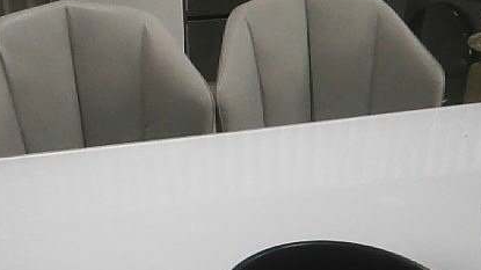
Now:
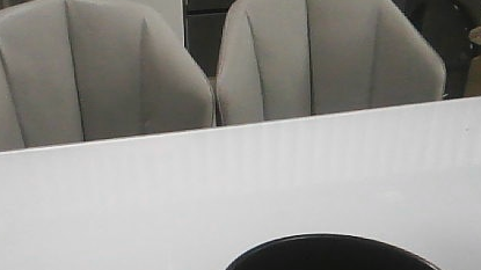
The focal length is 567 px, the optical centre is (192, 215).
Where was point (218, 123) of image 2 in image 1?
[218, 129]
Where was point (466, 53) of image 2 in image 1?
[465, 60]
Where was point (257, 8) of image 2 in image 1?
[257, 15]
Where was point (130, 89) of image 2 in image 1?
[130, 95]
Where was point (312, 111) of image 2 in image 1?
[312, 117]
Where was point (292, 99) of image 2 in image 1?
[292, 105]
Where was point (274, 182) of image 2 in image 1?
[274, 188]
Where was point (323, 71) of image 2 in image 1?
[323, 77]
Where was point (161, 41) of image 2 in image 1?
[161, 47]
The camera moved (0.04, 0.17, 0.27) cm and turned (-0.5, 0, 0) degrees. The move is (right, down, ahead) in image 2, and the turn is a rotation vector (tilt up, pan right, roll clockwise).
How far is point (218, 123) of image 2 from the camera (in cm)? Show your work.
Same point in image 1: (218, 129)
Lens distortion: small
Corrected for the turn = (218, 129) rotated by (0.5, 0, 0) degrees = (218, 124)
Shift in y = 124 - 123 = 1 px, too small to triangulate
Depth ≈ 113.0 cm
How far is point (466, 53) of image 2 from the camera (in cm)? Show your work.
Same point in image 1: (465, 60)
Lens distortion: small
Corrected for the turn = (465, 60) rotated by (0.5, 0, 0) degrees = (466, 55)
Shift in y = 55 - 53 = 2 px, too small to triangulate
Depth ≈ 186.8 cm
